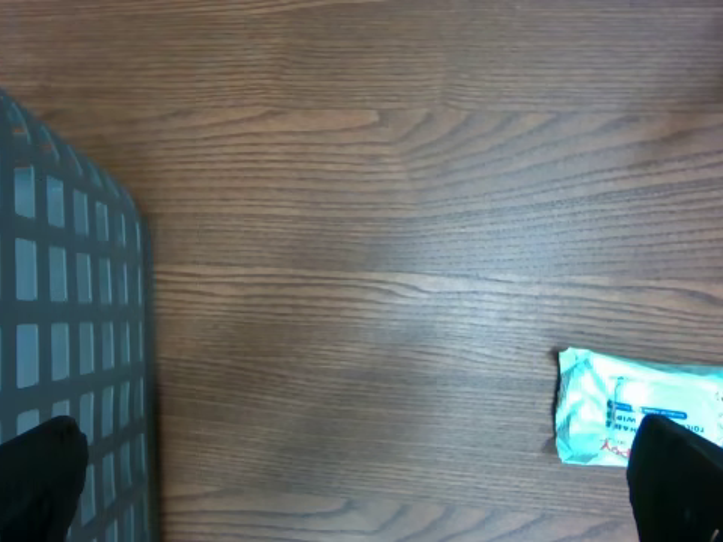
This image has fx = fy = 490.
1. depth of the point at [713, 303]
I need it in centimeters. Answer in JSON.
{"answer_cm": 34.4}
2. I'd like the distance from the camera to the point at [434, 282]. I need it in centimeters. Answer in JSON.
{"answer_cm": 35.6}
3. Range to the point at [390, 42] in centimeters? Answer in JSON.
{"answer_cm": 37.5}
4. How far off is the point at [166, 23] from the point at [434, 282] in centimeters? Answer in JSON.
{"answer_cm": 29.7}
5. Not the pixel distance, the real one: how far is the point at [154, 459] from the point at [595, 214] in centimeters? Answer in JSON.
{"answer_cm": 36.4}
